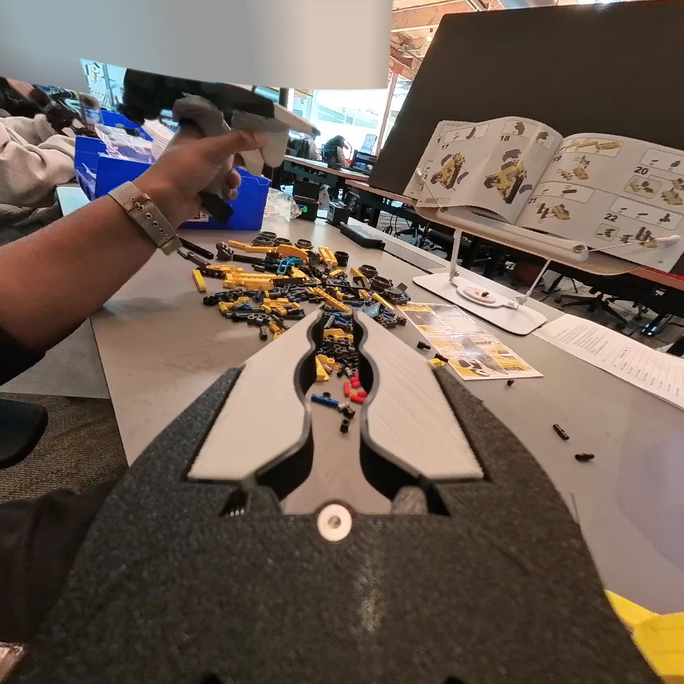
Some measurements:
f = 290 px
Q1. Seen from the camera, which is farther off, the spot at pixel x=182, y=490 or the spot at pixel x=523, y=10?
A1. Out of the spot at pixel x=182, y=490 and the spot at pixel x=523, y=10, the one further from the camera is the spot at pixel x=523, y=10.

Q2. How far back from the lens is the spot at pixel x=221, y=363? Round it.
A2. The spot at pixel x=221, y=363 lies at roughly 26 cm from the camera.

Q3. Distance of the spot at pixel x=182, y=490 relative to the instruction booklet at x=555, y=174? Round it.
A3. The instruction booklet at x=555, y=174 and the spot at pixel x=182, y=490 are 53 cm apart.

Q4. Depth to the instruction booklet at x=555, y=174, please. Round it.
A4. The depth of the instruction booklet at x=555, y=174 is 39 cm.

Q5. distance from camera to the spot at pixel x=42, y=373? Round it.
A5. Relative to the camera, the spot at pixel x=42, y=373 sits at a depth of 85 cm.

